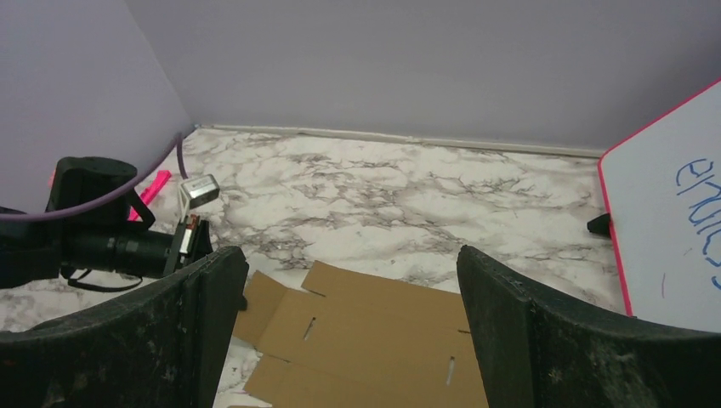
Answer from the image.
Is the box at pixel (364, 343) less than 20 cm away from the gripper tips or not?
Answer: no
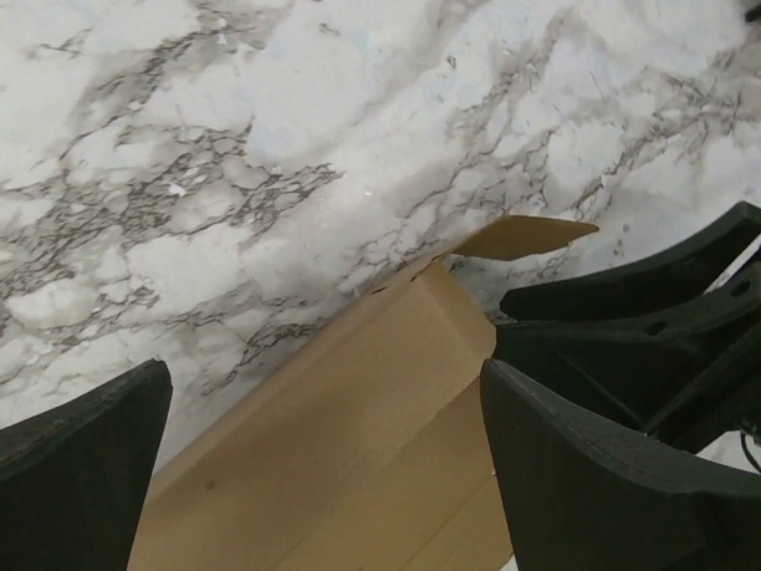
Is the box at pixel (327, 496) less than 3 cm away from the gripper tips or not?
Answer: no
